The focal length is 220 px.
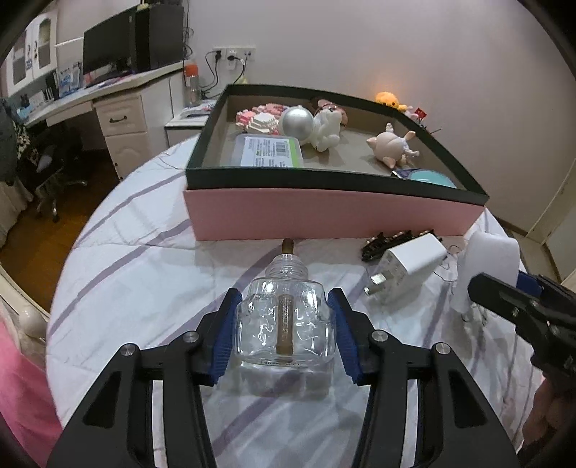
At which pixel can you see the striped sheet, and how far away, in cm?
(144, 274), 12.7 cm

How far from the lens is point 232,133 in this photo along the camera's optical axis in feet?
0.844

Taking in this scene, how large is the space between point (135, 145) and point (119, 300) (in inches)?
40.42

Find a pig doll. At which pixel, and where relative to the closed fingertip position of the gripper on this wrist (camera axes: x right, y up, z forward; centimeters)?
(390, 148), offset (13.0, 14.2, 9.9)

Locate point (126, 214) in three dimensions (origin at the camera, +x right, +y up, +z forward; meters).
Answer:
(-0.134, 0.020, 0.157)

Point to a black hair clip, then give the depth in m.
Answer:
(388,241), 0.163 m

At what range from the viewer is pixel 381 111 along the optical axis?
301 mm

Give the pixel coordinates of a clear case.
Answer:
(268,151)

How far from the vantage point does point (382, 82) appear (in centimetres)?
94.7

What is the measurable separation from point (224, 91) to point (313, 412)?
327 mm

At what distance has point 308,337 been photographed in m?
0.087

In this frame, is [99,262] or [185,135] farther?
[185,135]

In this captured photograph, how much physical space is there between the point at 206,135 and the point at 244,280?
0.385ft

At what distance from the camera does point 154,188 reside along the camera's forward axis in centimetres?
18.1

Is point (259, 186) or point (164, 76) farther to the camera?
point (164, 76)

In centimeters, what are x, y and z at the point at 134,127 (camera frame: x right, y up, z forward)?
(-65.8, 48.8, 73.4)

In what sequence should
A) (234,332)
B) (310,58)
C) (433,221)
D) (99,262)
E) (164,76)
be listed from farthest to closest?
(310,58) > (164,76) > (433,221) > (99,262) > (234,332)

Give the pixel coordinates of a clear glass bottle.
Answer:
(284, 324)

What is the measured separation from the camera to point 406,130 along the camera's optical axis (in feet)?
0.920

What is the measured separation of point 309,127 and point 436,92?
1373 mm

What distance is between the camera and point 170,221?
0.159 meters

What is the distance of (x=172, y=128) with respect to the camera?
90.2 centimetres

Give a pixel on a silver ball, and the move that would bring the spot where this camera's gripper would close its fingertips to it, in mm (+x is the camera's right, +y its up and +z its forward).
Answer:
(296,121), offset (15, 161, 90)
